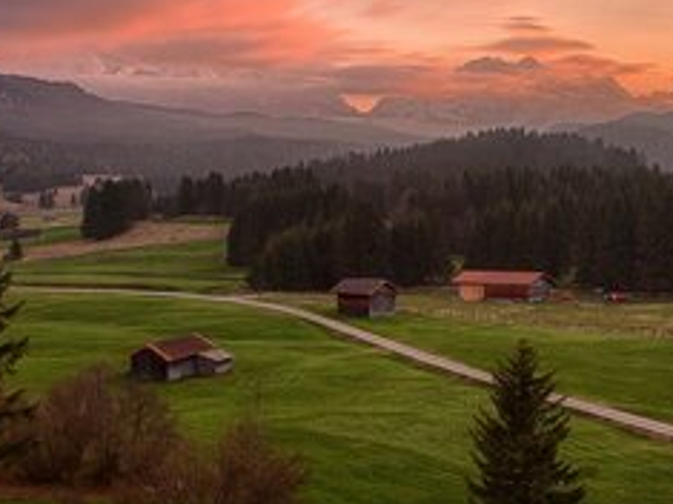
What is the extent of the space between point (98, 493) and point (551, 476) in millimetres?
26397

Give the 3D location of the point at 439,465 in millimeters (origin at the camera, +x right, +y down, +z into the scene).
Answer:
(7066, 14244, 74081)

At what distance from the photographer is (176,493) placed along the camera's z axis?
131 ft

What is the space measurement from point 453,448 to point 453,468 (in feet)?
12.6

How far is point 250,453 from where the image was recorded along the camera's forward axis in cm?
4474

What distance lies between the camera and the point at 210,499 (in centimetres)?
4049

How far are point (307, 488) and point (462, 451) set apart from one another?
14553 mm

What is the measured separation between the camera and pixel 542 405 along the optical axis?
55.9m

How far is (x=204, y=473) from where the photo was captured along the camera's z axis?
41508 mm

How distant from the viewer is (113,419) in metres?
63.8

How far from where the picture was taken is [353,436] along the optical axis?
78.2 m

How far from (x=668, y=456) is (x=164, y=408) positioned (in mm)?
37018

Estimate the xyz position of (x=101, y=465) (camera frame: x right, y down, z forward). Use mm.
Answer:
(-13409, 12149, 64806)

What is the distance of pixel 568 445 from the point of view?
79.8 metres

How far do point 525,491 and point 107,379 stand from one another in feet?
86.6

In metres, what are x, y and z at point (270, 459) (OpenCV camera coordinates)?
(-2.69, 8.67, 46.90)

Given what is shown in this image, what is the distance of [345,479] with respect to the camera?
6997cm

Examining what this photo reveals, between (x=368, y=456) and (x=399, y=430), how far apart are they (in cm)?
682
